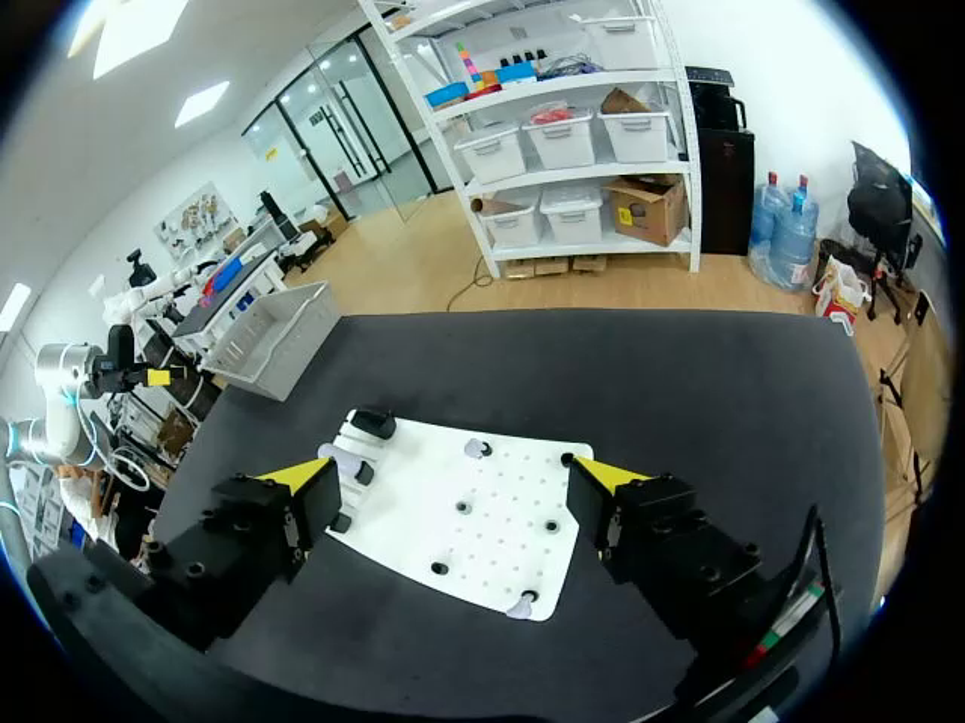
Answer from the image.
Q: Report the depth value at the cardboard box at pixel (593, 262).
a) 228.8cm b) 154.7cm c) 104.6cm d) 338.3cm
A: b
